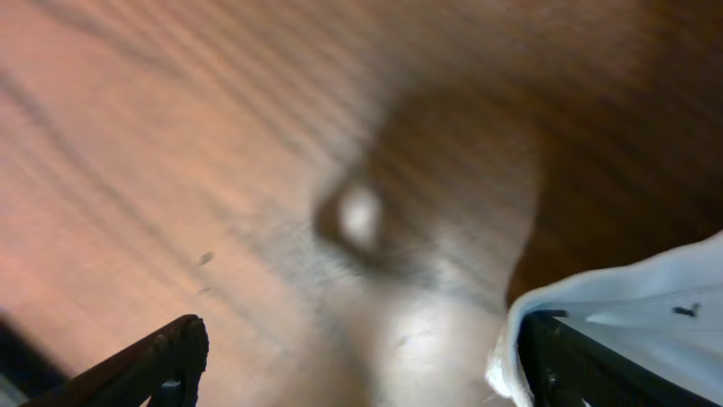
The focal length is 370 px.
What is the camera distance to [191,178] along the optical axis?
0.469 feet

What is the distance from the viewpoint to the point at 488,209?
0.108 meters

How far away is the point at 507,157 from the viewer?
102 mm

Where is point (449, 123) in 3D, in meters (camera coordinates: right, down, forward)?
(0.024, -0.023, 0.105)

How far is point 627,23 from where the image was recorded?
8.5cm

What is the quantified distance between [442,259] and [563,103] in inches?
2.20

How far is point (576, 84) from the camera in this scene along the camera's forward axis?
0.091 m

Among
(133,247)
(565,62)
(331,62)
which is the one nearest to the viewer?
(565,62)

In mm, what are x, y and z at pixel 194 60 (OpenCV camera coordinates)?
(-59, -50, 127)

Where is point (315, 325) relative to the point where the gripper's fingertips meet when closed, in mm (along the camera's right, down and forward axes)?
(-18, 13, 47)

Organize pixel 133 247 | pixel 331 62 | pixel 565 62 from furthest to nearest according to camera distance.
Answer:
pixel 133 247 > pixel 331 62 > pixel 565 62

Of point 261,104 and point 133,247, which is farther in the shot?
point 133,247

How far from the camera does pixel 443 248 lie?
11.6 centimetres

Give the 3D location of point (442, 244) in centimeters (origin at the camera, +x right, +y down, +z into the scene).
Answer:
(2.5, 1.3, 11.6)

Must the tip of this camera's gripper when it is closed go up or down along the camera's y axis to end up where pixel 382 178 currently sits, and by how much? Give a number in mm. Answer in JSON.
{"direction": "up", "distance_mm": 42}

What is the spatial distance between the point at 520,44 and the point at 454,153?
0.032 meters

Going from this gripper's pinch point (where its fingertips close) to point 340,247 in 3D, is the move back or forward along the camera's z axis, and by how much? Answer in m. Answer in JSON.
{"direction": "forward", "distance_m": 0.033}

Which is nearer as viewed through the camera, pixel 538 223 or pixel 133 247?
pixel 538 223

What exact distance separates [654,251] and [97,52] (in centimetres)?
19.9

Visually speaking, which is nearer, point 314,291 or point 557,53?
point 557,53

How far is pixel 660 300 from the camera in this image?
0.093 metres

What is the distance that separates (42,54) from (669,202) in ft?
0.750

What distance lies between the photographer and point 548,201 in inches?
3.99

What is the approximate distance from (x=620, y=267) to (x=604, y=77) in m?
0.051

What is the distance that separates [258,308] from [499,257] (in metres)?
0.097

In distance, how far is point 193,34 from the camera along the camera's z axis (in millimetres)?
125

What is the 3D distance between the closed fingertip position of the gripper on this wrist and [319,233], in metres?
0.044
